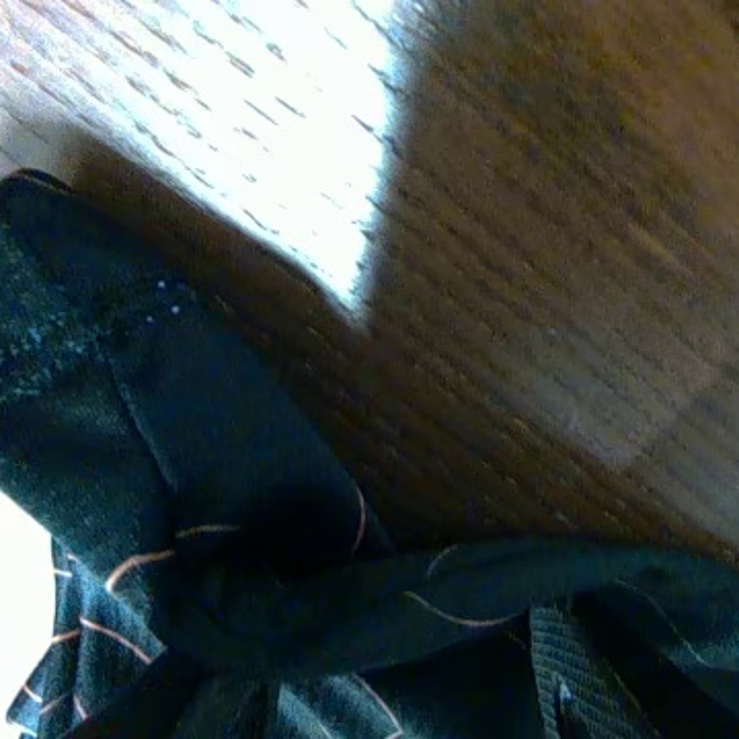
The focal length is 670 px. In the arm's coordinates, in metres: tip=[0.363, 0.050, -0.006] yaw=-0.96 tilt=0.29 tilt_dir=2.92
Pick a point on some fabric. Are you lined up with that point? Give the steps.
Fabric: at (251, 623)
Going straight down, the gripper lands at: (403, 606)
Offset right in the image ≈ -0.015 m
Offset up in the image ≈ 0.014 m (as if seen from straight overhead; perspective puts the point's pixel below the landing spot)
Image right, in the arm's axes = (cos(yaw), sin(yaw)) = (cos(-0.96), sin(-0.96)) = (0.574, -0.819)
Image up, in the arm's axes = (-sin(yaw), cos(yaw)) = (0.819, 0.574)
Move = offset right × image right + offset up × image up = -0.015 × (0.574, -0.819) + 0.014 × (0.819, 0.574) = (0.003, 0.020) m
Target = tip + move = (0.363, 0.050) + (0.003, 0.020) = (0.366, 0.070) m
Length of the move = √(0.003² + 0.020²) = 0.02022 m
Lined up (within 0.02 m)? 0.02022 ≥ 0.02, so no
